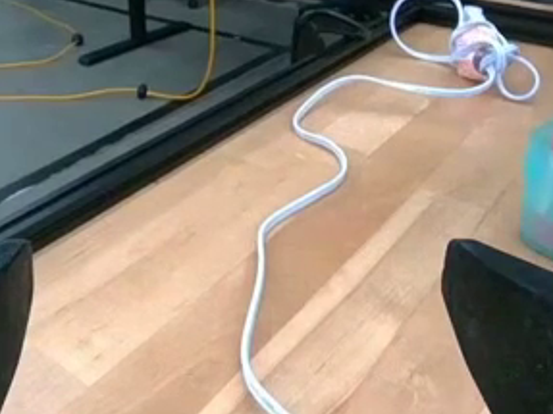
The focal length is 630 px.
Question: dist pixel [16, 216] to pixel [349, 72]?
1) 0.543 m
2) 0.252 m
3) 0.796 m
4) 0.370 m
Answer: 4) 0.370 m

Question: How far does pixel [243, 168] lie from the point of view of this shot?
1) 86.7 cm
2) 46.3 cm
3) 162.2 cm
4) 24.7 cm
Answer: 2) 46.3 cm

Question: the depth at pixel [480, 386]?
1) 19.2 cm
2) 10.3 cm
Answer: 2) 10.3 cm

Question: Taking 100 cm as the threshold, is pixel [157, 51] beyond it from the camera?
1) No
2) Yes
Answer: 2) Yes

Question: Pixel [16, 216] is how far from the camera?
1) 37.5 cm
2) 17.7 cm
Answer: 1) 37.5 cm

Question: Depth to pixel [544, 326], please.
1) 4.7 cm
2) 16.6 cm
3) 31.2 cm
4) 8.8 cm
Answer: 4) 8.8 cm

